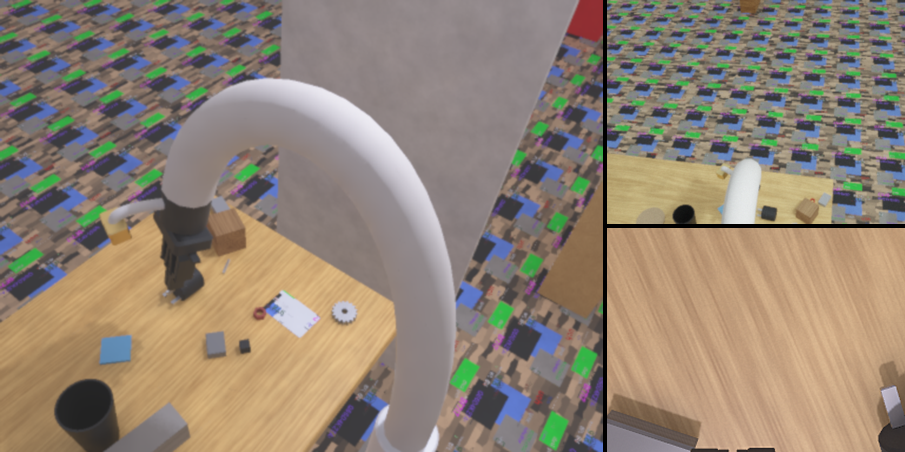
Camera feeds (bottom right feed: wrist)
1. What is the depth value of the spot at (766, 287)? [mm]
Approximately 260 millimeters.
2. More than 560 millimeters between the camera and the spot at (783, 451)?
No.
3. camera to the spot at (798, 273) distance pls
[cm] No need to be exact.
Approximately 26 centimeters.
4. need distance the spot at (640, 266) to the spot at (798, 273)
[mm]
Approximately 68 millimeters.
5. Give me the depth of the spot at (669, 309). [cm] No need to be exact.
Approximately 26 centimeters.
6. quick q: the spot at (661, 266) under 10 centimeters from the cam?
No.
